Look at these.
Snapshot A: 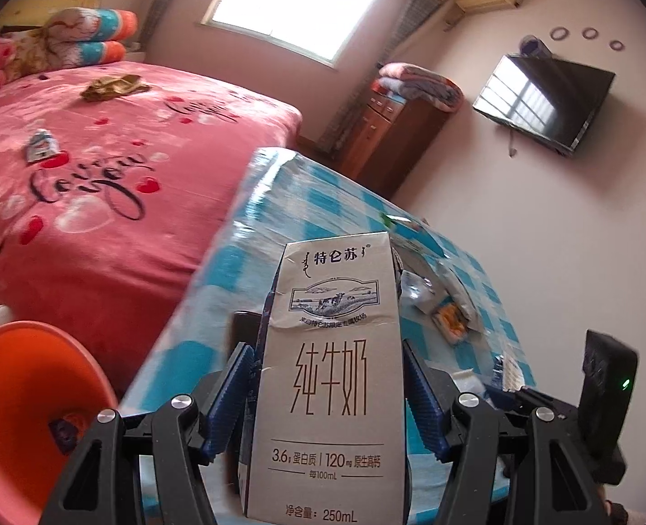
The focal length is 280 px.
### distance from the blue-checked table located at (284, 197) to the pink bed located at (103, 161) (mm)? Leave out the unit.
421

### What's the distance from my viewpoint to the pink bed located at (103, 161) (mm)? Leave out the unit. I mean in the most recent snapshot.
412

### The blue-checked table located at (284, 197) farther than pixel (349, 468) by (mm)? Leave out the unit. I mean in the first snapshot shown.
314

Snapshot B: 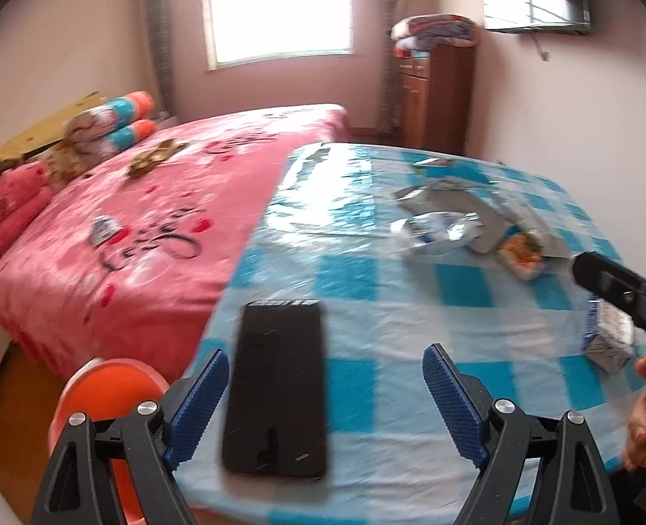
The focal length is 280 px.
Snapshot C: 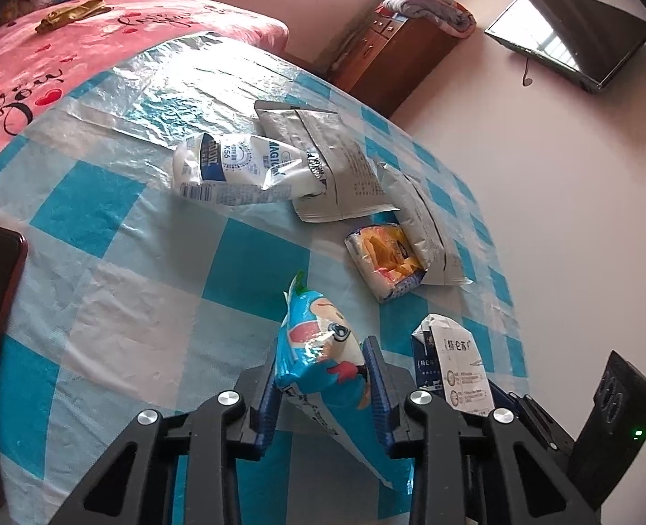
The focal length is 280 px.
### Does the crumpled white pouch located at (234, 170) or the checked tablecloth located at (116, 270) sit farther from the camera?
crumpled white pouch

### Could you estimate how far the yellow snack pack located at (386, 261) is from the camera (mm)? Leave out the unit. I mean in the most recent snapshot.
197

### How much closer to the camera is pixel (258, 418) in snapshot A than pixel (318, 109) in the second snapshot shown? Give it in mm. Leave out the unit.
1368

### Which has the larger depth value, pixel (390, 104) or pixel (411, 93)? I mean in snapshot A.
pixel (390, 104)

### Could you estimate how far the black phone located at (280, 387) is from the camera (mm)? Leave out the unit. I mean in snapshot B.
167

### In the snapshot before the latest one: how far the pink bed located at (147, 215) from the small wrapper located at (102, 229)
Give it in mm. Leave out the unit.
149

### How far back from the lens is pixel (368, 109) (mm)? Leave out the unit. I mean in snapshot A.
2075

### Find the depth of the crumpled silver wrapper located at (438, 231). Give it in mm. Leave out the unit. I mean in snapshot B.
258

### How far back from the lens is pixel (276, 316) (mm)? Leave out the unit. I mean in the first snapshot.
114

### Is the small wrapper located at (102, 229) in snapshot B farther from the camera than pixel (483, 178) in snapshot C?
No.

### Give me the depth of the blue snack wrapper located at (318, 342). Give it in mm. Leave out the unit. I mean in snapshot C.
95

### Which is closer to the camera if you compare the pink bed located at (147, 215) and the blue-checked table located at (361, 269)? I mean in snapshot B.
blue-checked table

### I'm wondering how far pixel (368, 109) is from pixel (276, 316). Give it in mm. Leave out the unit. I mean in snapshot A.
2398

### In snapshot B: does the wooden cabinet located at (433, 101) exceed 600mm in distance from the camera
Yes.

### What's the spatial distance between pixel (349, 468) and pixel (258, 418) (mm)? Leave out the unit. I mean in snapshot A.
37

